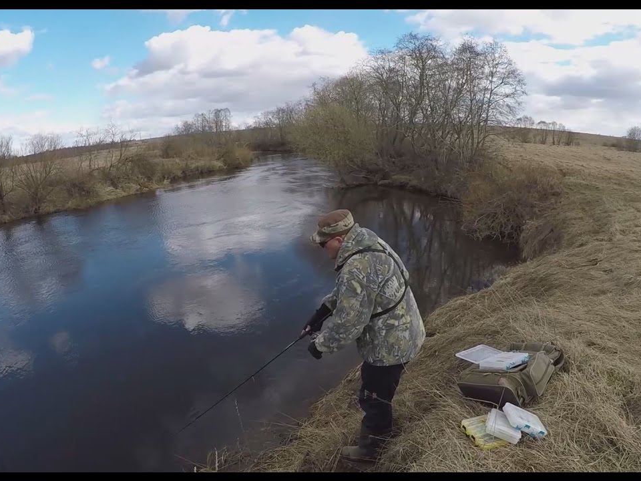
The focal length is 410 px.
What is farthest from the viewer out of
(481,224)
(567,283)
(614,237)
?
(481,224)

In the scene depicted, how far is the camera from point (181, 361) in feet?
25.1

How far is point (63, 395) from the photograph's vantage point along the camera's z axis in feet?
22.7

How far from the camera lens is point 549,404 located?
12.0ft

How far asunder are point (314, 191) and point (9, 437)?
2052 cm

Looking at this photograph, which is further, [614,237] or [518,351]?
[614,237]

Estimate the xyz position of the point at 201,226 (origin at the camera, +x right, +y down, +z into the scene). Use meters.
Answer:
(-5.08, -0.59, 17.35)

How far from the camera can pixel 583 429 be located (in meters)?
3.39

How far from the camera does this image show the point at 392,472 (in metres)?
3.43

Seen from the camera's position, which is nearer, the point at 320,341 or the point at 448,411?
the point at 320,341

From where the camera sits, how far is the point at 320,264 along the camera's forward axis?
40.3 ft

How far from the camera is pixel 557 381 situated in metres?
3.97

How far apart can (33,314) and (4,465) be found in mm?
5423

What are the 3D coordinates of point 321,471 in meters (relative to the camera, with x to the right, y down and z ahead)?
(0.00, 2.21, 3.95)

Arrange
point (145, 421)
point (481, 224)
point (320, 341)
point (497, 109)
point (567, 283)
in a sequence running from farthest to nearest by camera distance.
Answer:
point (497, 109)
point (481, 224)
point (567, 283)
point (145, 421)
point (320, 341)

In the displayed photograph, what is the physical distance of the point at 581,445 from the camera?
3.26 metres

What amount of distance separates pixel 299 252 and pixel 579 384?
32.8 ft

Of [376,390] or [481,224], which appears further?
[481,224]

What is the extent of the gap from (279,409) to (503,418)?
144 inches

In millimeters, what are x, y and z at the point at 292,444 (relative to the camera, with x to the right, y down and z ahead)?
(-334, 2407, 4869)

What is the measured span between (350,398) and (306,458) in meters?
1.36

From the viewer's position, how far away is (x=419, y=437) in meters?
3.58

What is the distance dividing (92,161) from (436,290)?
90.4ft
